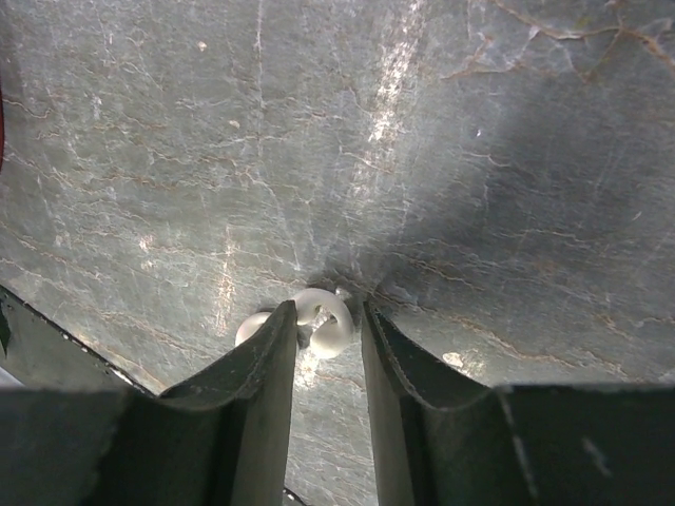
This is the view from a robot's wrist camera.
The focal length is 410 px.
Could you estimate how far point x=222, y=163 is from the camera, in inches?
Around 6.1in.
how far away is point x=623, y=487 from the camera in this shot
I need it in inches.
Estimated at 1.2in.
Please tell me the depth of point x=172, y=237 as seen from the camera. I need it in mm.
Close to 186mm.
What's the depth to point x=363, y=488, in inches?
About 8.0in.
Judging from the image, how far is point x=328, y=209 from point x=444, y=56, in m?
Approximately 0.059m.
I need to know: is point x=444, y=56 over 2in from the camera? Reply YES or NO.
YES.
